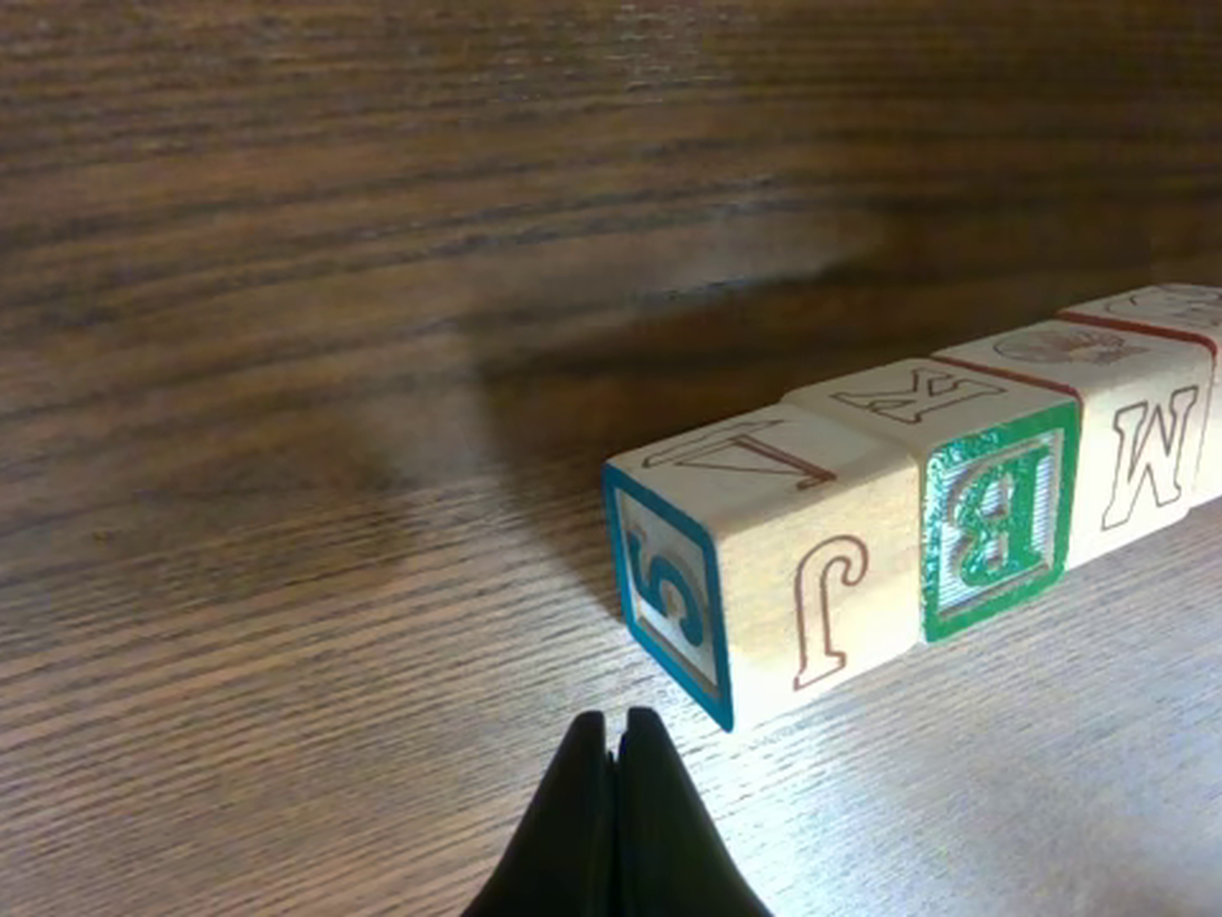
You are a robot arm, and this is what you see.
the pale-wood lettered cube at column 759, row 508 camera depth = 3.8 inches.
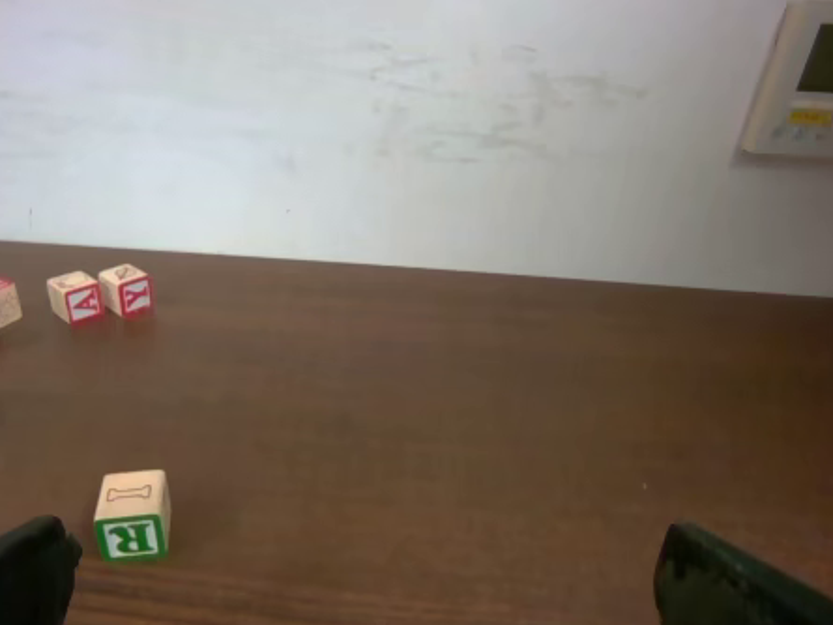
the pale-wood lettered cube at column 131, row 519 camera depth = 11.0 inches.
